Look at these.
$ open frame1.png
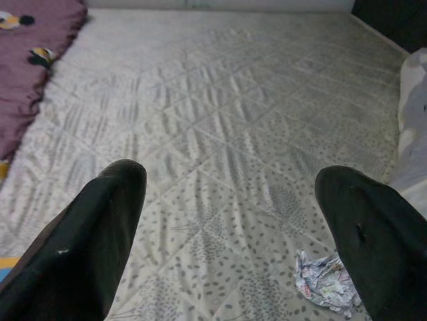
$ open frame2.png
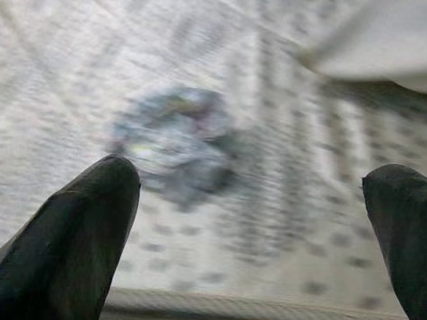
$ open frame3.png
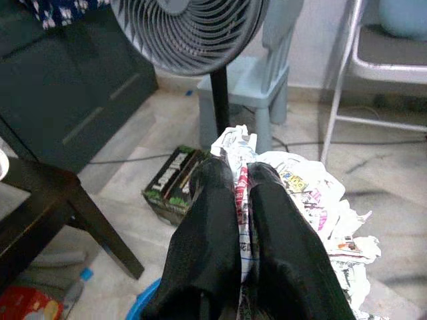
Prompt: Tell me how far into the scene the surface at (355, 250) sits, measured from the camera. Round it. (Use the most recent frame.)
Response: From the lens, the surface at (355, 250) is about 0.09 meters away.

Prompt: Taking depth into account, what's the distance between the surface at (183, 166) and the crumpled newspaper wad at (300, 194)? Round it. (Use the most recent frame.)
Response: Between the surface at (183, 166) and the crumpled newspaper wad at (300, 194), the distance is 0.76 meters.

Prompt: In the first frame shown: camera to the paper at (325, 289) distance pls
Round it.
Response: The depth of the paper at (325, 289) is 0.35 meters.

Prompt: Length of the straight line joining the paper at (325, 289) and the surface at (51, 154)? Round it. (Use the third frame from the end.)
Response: The distance of the paper at (325, 289) from the surface at (51, 154) is about 0.54 meters.

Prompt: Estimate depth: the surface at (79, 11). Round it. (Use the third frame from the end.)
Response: Relative to the camera, the surface at (79, 11) sits at a depth of 0.98 meters.

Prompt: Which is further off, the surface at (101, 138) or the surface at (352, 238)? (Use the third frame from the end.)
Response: Between the surface at (101, 138) and the surface at (352, 238), the one lying at greater depth is the surface at (101, 138).

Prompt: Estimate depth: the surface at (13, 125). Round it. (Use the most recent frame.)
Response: Looking through the camera, the surface at (13, 125) is about 0.85 meters away.

